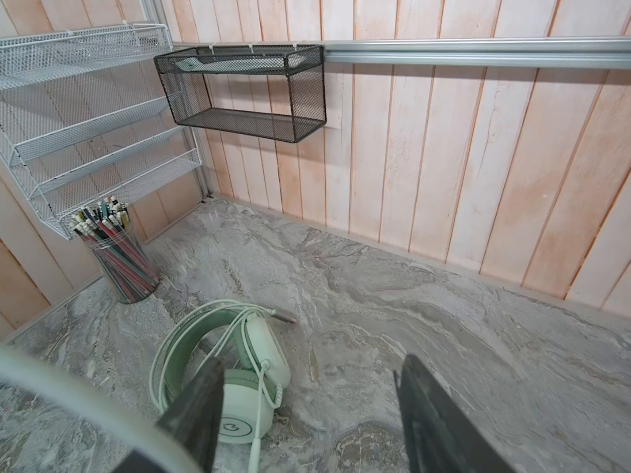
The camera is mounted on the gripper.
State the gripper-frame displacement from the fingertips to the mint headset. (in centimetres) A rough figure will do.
left: 6, down: 26, forward: 15

